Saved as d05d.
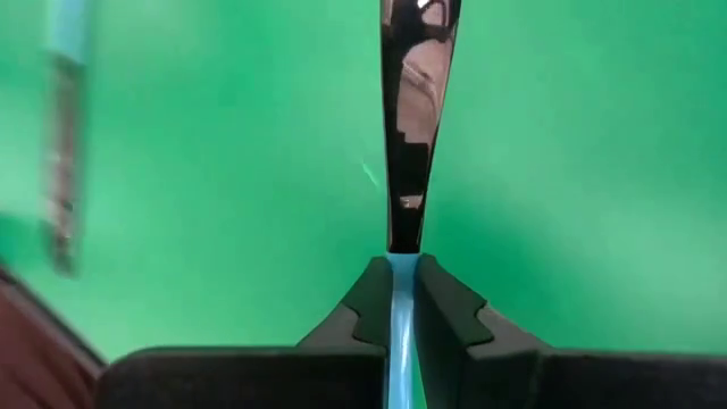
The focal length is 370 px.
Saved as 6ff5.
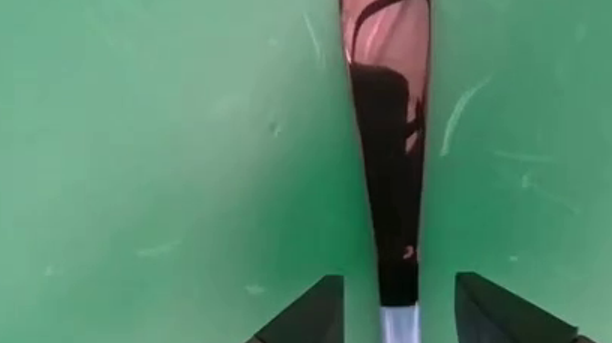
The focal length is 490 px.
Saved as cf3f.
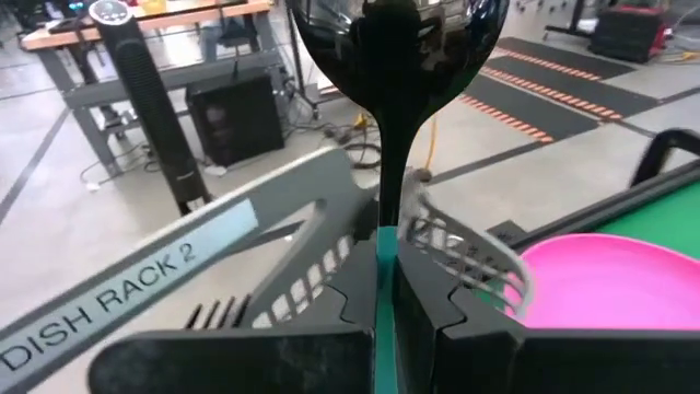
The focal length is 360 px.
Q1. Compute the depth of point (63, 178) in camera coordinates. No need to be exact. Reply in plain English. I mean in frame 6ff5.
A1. Its depth is about 5 in.

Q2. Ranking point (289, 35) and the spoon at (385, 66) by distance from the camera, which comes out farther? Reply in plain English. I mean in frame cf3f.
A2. Point (289, 35), I'd say.

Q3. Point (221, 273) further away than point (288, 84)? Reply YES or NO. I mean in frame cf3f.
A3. NO

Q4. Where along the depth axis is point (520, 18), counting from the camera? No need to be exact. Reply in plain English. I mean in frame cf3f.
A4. It's about 170 in away.

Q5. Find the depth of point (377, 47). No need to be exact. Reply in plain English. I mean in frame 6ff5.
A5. 4 in from the camera.

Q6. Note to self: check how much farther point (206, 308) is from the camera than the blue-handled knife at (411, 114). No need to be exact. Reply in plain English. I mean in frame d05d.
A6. Around 4 in deeper.

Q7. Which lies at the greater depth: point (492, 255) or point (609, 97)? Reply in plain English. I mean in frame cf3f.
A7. Point (609, 97) is the more distant one.

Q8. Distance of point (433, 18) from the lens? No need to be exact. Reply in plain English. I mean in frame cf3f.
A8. Its depth is about 3 in.

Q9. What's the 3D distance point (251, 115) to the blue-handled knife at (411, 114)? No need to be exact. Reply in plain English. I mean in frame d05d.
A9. It comes to 5 in.

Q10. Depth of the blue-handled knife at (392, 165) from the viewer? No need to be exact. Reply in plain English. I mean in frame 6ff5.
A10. Its depth is about 4 in.

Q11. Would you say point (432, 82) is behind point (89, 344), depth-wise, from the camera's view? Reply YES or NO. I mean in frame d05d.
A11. NO

